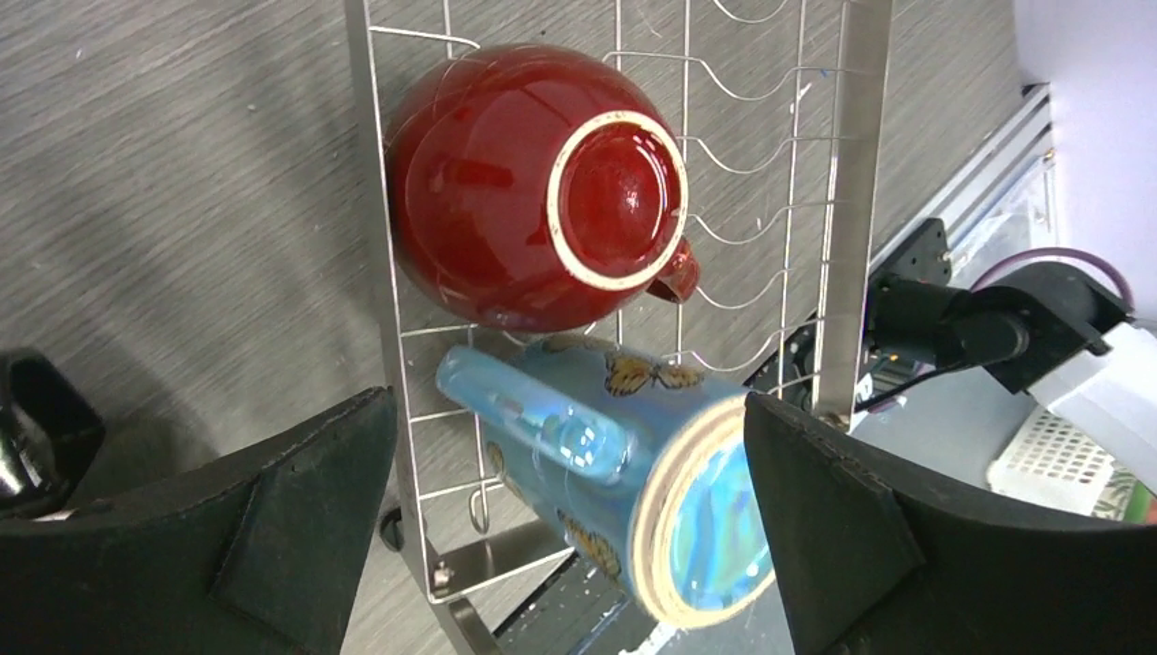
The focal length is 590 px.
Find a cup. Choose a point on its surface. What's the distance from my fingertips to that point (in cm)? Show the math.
Where the fingertips would meet: at (568, 402), depth ≈ 14.9 cm
Cup: at (613, 426), depth ≈ 18.4 cm
Ahead = object depth − fingertip depth = 18.4 − 14.9 = 3.5 cm
Right of the fingertips ≈ 1.3 cm
Down from the fingertips ≈ 1.2 cm
Distance = √(ahead² + right² + down²) = √(3.5² + 1.3² + 1.2²) = 3.9 cm
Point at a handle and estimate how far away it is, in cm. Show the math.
Position in the image: (572, 433)
Opposite edges: (518, 440), (548, 387)
Size in pixels = √((548 − 518)² + (440 − 387)²) = 61 px
Real size ≈ 2.0 cm
Distance = focal length × real size / size in pixels = 590 × 2.0 / 61 = 19.3 cm
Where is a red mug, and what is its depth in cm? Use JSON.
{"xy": [536, 171], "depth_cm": 17.4}
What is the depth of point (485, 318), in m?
0.222
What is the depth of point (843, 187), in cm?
35.9
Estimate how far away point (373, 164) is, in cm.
20.4
